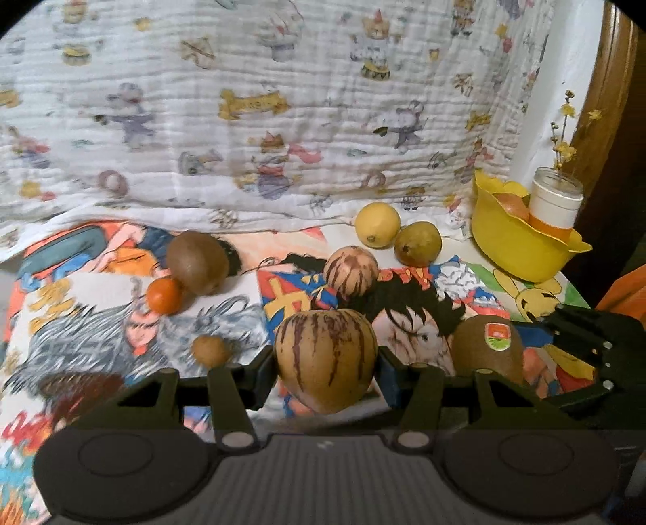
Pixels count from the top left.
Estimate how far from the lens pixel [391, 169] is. 14.2 inches.
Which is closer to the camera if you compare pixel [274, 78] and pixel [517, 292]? Pixel [274, 78].
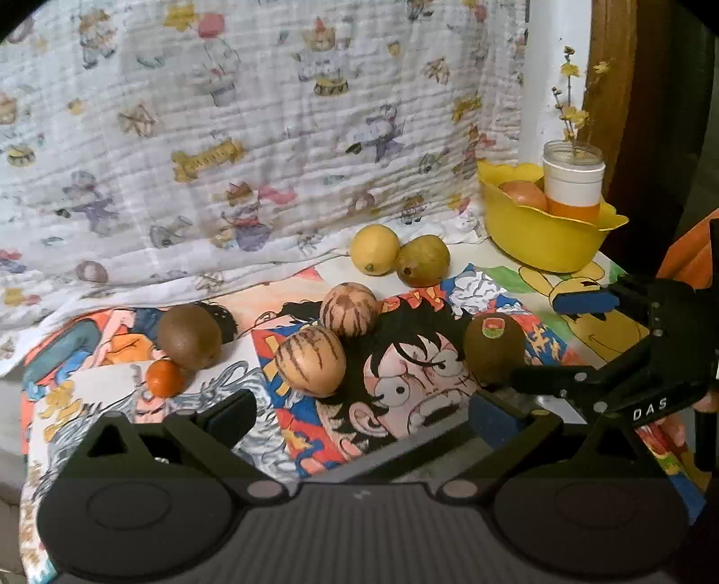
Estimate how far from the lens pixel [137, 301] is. 11.6 inches.
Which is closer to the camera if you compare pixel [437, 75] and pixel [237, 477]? Pixel [237, 477].
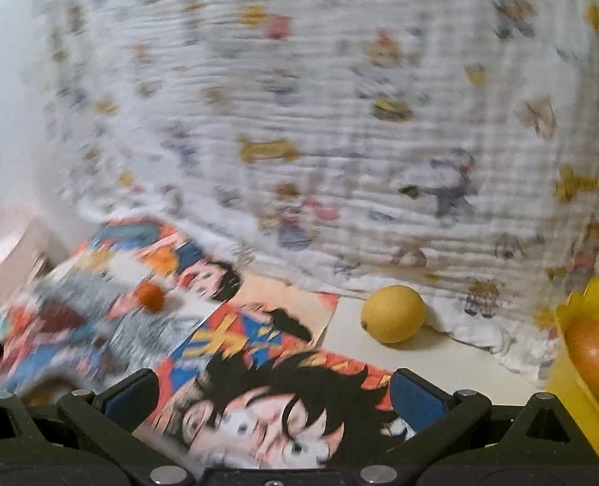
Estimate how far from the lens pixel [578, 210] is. 9.5 inches.
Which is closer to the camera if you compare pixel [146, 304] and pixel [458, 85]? Pixel [458, 85].
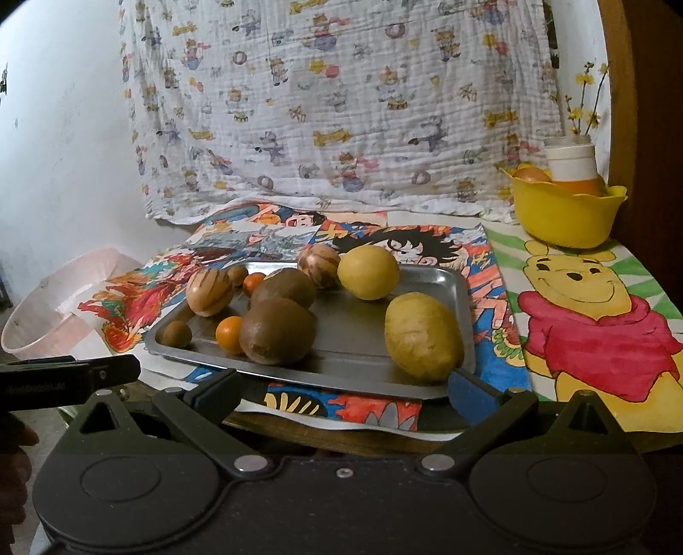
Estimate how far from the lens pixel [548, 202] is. 14.2 inches.
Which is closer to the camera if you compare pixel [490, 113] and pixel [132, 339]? Pixel [132, 339].
